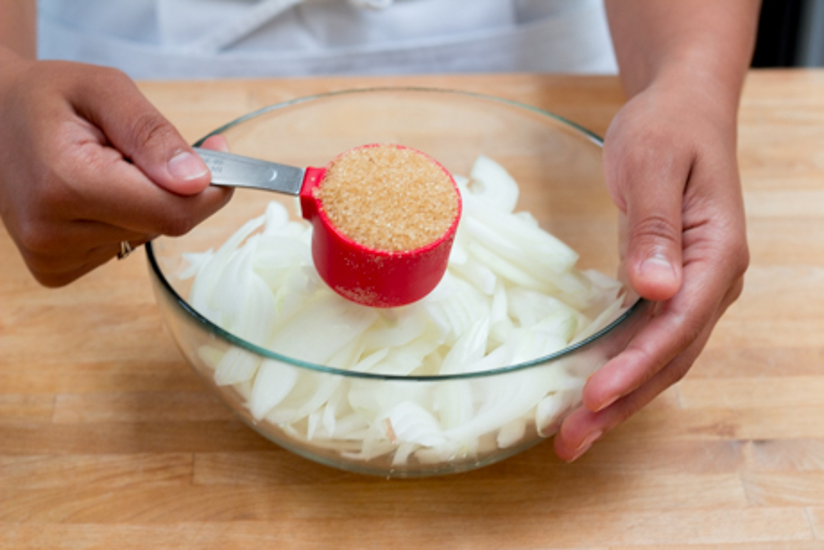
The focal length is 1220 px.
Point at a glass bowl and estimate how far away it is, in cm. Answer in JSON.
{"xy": [366, 396], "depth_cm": 54.2}
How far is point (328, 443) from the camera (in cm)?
58.3
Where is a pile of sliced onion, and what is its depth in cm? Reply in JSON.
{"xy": [416, 339], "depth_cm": 61.3}
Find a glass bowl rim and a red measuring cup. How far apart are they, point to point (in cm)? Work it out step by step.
Glass bowl rim: at (386, 377), depth ≈ 52.0 cm
Red measuring cup: at (339, 246), depth ≈ 57.5 cm
Difference across the image ≈ 6.2 cm
Depth difference = 57.5 − 52.0 = 5.5 cm
Distance = √(difference across the image² + depth difference²) = √(6.2² + 5.5²) = 8.3 cm
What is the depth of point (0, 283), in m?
0.726
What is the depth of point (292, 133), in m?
0.743
